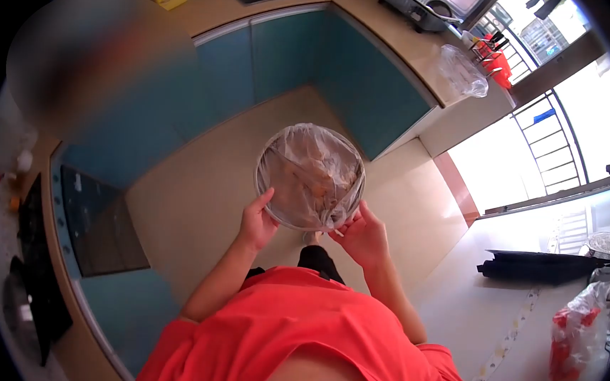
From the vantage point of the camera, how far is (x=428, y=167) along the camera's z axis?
156.3 cm

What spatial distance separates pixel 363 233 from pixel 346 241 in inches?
1.48

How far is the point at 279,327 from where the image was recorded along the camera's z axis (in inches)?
7.54

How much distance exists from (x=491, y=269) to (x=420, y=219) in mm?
811

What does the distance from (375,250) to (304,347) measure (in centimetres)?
24.7

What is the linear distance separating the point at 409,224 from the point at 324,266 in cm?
116.2

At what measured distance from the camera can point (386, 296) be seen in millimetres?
335

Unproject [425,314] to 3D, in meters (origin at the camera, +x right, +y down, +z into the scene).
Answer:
(0.651, 0.654, 0.901)

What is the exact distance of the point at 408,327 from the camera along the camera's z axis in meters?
0.308

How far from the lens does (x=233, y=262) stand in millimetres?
362

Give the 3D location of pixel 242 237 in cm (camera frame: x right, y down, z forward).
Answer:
(-11.0, 8.1, 36.6)

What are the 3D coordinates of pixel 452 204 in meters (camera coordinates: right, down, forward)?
(1.150, 0.079, 1.420)

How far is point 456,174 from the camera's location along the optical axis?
2915 millimetres

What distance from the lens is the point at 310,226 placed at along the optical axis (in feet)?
1.228

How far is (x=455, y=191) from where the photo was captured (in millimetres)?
3397

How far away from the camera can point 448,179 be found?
124.70 inches

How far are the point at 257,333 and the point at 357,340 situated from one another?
104mm
